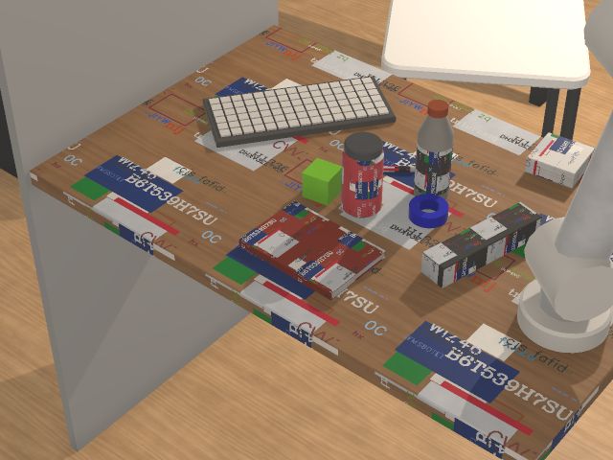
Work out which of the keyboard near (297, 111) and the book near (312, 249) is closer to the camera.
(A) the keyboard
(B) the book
B
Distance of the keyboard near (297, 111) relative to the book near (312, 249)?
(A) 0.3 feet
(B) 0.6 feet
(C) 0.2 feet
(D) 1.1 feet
D
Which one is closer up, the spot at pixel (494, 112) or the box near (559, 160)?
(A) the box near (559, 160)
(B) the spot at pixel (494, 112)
A
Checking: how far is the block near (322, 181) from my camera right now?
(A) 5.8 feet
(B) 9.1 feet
A
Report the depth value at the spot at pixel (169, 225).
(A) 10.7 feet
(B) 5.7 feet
B
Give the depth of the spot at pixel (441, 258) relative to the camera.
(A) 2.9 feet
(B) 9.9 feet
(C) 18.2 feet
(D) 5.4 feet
D
